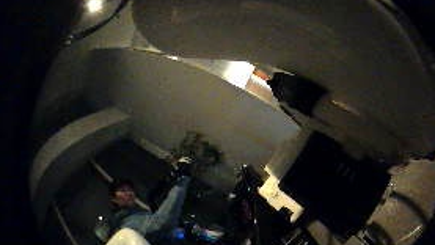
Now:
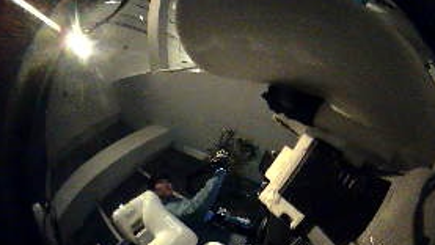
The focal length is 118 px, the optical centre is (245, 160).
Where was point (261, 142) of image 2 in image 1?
[226, 148]
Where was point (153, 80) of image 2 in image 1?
[126, 58]
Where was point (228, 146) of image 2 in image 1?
[192, 149]
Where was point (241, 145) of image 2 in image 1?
[205, 149]
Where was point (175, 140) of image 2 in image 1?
[133, 131]
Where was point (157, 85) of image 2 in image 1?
[129, 64]
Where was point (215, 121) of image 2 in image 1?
[182, 119]
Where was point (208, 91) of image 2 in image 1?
[182, 84]
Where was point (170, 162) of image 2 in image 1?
[123, 156]
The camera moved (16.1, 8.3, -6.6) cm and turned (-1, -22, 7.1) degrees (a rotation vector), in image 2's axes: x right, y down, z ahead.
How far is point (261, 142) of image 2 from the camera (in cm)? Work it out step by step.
Match in image 1: (226, 148)
Lens distortion: small
With the camera's turn undone = (226, 148) rotated by (1, 22, -7.1) degrees = (270, 145)
Shift in x = 270 - 261 = 9 px, too small to triangulate
Estimated depth ≈ 199.2 cm
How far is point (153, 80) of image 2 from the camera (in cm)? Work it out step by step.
Match in image 1: (126, 58)
Lens distortion: too large to triangulate
Estimated depth ≈ 195.5 cm
